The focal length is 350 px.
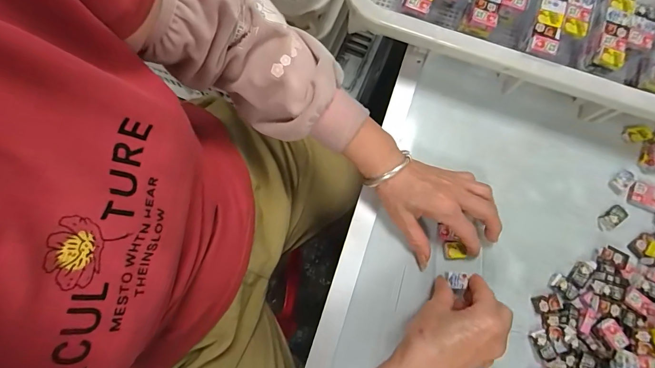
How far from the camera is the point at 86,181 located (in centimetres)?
19.6

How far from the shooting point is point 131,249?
0.744 ft

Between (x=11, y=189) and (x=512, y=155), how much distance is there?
0.443 meters

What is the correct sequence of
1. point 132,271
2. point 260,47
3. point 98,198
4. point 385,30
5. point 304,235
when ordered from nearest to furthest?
point 98,198 → point 132,271 → point 260,47 → point 385,30 → point 304,235

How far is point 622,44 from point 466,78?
0.152 m

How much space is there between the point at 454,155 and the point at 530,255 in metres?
0.138

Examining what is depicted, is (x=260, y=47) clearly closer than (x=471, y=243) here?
Yes

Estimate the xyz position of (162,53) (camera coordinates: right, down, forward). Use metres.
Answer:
(-0.126, -0.099, 0.266)

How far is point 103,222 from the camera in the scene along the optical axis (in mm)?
206

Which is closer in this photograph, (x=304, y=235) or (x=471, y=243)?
(x=471, y=243)

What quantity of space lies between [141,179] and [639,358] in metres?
0.480

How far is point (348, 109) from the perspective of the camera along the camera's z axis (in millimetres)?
339

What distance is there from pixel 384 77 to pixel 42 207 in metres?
0.878

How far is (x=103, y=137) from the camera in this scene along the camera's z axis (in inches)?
7.89

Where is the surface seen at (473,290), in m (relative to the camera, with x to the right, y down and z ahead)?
(0.147, 0.107, 0.351)

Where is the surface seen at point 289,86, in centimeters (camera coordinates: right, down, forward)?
(-3.4, -8.8, 31.3)

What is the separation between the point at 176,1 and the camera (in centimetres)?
24.5

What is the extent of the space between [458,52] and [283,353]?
0.451 metres

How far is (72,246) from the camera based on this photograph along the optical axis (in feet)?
0.651

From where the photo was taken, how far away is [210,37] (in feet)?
0.872

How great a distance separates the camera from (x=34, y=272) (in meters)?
0.183

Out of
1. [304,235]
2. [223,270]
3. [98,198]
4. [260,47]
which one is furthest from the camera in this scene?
[304,235]
